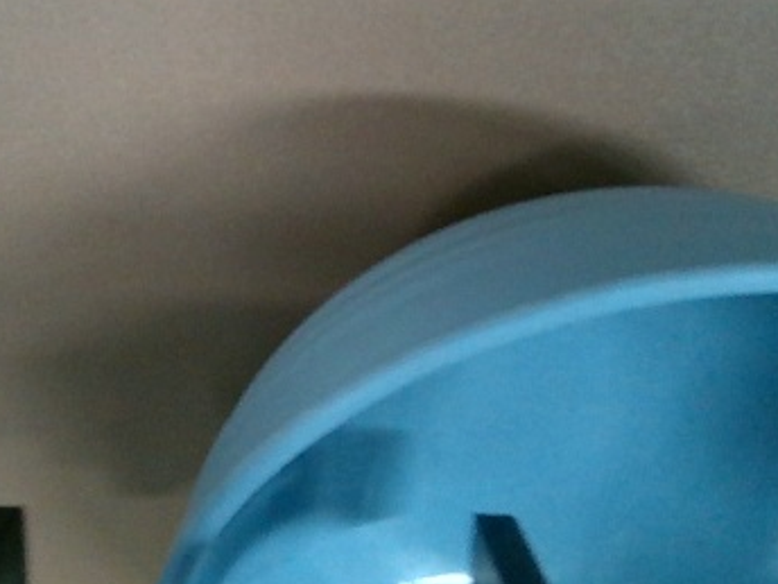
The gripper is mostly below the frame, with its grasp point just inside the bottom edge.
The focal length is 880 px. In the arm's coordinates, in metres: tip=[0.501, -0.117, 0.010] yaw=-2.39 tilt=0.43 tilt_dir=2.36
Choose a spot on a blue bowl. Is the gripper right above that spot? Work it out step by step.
Blue bowl: pixel (736, 408)
Going straight down, the gripper lands at: (248, 570)
Offset right in the picture ≈ 0.087 m
Offset up in the picture ≈ 0.031 m
Picture right, in the arm's axes = (cos(yaw), sin(yaw)) = (cos(-2.39), sin(-2.39)) = (-0.731, -0.683)
Picture up, in the arm's axes = (-sin(yaw), cos(yaw)) = (0.683, -0.731)
Move = offset right × picture right + offset up × picture up = 0.087 × (-0.731, -0.683) + 0.031 × (0.683, -0.731) = (-0.042, -0.082) m
Target = tip + move = (0.501, -0.117) + (-0.042, -0.082) = (0.459, -0.199) m
Distance to move = √((-0.042)² + (-0.082)²) = 0.092 m
Lined up (within 0.02 m)? 0.092 ≥ 0.02, so no
